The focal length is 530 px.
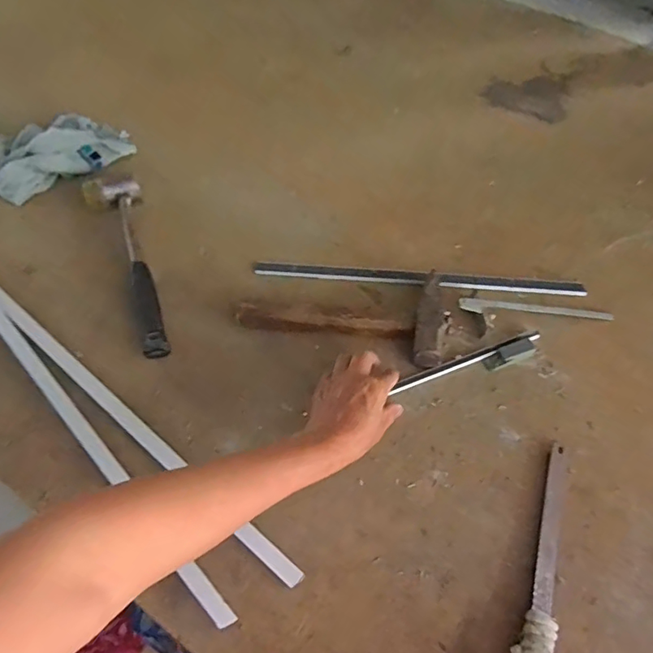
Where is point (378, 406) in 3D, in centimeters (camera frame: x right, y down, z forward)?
(5.1, 7.9, 50.1)

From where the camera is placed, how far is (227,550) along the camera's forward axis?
0.462 m

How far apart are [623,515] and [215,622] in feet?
1.308

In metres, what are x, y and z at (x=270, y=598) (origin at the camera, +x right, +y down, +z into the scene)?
(-0.050, 0.242, 0.440)

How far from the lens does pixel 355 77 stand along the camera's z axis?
940 millimetres

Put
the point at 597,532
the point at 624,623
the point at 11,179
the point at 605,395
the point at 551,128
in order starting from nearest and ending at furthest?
1. the point at 624,623
2. the point at 597,532
3. the point at 605,395
4. the point at 11,179
5. the point at 551,128

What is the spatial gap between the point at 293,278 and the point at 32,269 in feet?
1.083

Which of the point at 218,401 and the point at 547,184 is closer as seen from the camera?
the point at 218,401

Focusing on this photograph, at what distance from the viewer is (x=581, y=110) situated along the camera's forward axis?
86.3 centimetres

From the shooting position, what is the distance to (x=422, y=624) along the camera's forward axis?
432 mm

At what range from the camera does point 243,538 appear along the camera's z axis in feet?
1.507

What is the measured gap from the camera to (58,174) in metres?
0.781

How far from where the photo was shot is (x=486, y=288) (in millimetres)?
655

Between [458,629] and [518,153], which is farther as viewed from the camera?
[518,153]

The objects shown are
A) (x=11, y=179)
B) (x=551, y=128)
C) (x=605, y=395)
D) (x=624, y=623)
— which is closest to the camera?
(x=624, y=623)

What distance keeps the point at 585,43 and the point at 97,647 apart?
1126 millimetres

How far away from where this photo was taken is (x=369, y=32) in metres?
1.022

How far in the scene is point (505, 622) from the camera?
427mm

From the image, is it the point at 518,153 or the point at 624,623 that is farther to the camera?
the point at 518,153

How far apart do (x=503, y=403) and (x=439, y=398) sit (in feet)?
0.232

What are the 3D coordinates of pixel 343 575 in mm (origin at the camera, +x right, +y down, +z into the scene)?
(16, 228, 453)

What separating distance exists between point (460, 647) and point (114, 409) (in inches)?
16.40

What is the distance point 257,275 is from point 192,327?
0.109 meters
